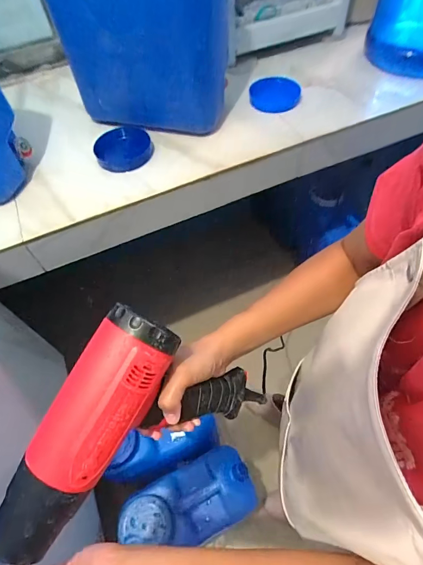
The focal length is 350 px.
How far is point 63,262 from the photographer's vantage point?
28.30 inches

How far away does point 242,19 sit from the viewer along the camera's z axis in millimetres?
974

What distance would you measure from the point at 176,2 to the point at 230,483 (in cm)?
98.9

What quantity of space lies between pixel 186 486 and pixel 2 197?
76.3cm

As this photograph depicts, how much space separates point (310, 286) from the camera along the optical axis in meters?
0.407

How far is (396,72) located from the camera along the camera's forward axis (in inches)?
38.90

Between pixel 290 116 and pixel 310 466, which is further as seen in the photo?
pixel 290 116

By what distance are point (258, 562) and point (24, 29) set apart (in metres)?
1.259

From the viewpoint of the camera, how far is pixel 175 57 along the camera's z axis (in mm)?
742

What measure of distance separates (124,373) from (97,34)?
0.672 meters

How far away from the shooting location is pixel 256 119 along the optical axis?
0.956m

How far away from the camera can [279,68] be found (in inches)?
41.78

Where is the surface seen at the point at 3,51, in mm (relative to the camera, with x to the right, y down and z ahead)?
(-541, -601, 903)

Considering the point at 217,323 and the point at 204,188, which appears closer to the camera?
the point at 204,188

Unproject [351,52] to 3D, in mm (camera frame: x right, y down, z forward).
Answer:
(477, -783, 1183)

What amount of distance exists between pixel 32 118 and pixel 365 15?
1130 mm

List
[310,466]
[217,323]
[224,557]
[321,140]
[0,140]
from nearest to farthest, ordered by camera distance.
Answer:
[224,557], [310,466], [0,140], [321,140], [217,323]

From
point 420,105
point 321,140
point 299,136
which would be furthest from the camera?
point 299,136

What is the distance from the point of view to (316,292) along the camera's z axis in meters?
0.403

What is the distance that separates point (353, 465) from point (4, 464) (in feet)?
1.937

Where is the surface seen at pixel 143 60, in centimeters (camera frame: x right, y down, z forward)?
(-14.5, -47.6, 74.4)

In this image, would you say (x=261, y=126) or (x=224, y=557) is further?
(x=261, y=126)

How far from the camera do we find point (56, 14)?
617 millimetres
